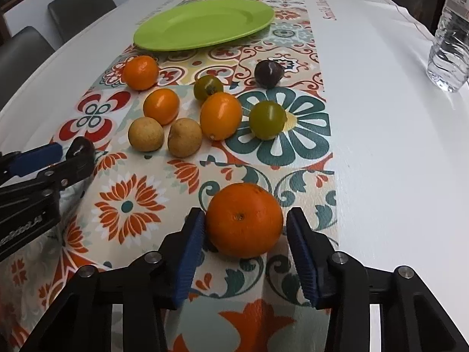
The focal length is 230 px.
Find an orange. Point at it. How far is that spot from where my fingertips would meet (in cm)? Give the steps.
Where the fingertips would meet: at (248, 214), depth ≈ 12.9 cm
Orange: at (244, 219), depth ≈ 10.8 cm
Forward = object depth − fingertip depth = 10.8 − 12.9 = -2.1 cm
Right of the fingertips ≈ -0.2 cm
Down from the fingertips ≈ -0.4 cm
Total distance = √(forward² + right² + down²) = √((-2.1)² + (-0.2)² + (-0.4)²) = 2.1 cm
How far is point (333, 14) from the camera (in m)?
0.37
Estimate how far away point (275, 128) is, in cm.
16.4
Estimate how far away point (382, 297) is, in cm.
6.2
